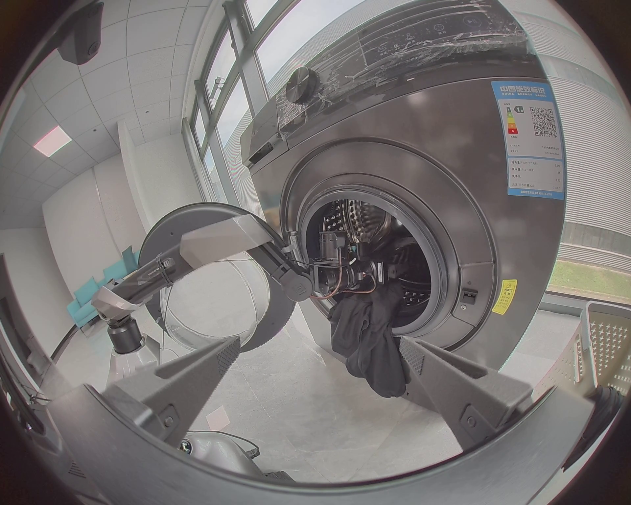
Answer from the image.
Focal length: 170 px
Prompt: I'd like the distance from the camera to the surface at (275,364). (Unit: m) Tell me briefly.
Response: The surface at (275,364) sits 0.666 m from the camera.

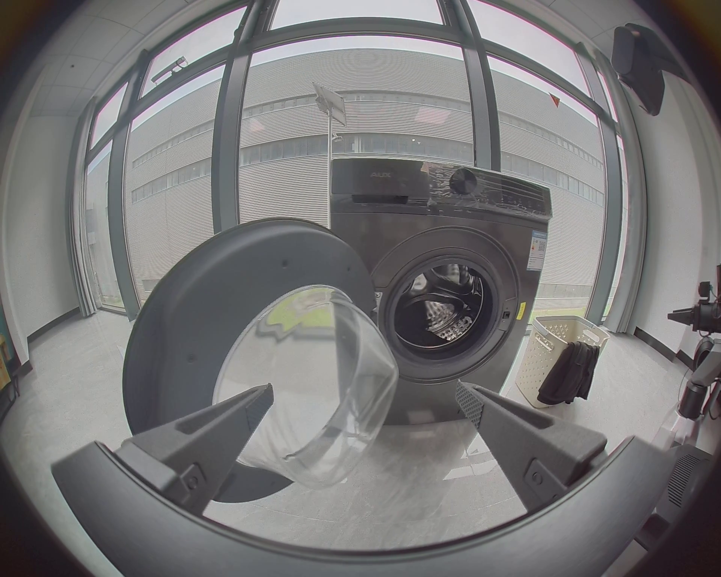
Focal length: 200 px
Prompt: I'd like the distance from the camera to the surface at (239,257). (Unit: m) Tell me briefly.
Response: The surface at (239,257) sits 0.157 m from the camera.

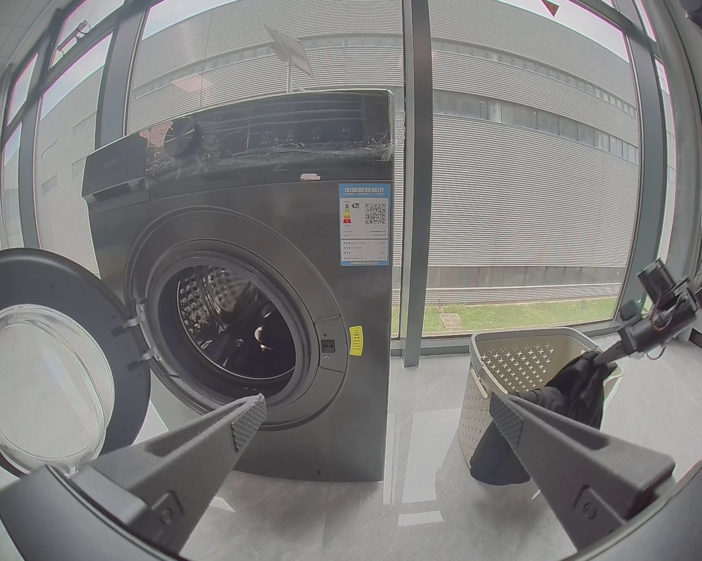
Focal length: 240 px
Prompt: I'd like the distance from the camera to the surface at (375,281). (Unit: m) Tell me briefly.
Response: The surface at (375,281) sits 0.337 m from the camera.

